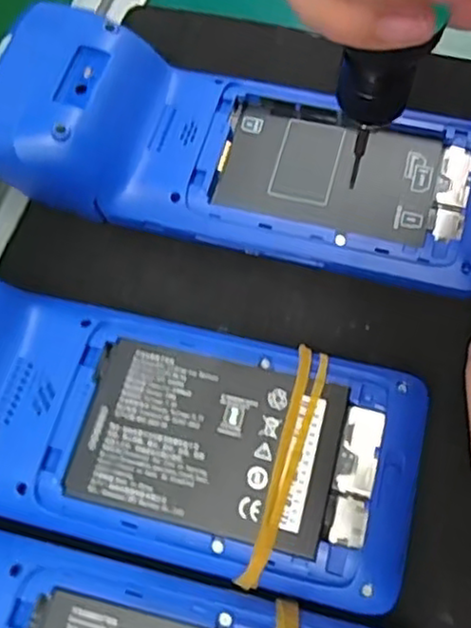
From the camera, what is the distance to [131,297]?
29.6cm

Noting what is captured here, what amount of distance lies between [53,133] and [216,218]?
7.1 cm

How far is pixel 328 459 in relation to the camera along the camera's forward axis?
23.9cm

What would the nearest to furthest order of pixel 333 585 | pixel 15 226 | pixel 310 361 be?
pixel 333 585, pixel 310 361, pixel 15 226

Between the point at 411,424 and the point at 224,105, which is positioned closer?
the point at 411,424

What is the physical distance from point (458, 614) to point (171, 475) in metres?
0.107

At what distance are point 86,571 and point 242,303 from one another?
112 mm

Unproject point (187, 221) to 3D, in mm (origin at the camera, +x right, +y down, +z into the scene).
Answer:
(-19, -39, 282)

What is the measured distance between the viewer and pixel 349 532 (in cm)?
23.2

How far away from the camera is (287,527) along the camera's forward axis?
0.757 ft

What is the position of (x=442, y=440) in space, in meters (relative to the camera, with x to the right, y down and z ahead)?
(0.076, 0.045, 0.249)

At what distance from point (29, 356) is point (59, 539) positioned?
65 mm

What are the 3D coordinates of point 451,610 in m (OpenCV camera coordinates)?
(0.073, 0.098, 0.235)

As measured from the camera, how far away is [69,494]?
0.246m

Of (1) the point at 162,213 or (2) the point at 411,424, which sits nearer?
(2) the point at 411,424

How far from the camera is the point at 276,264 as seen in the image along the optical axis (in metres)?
0.287

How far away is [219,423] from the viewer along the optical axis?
0.247m

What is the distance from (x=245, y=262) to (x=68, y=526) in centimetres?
11.9

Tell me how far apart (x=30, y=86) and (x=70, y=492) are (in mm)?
156

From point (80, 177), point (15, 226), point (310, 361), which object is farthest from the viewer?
point (15, 226)

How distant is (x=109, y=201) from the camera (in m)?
0.287

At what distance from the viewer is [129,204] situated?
0.287 m

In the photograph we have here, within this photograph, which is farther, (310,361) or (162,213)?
(162,213)
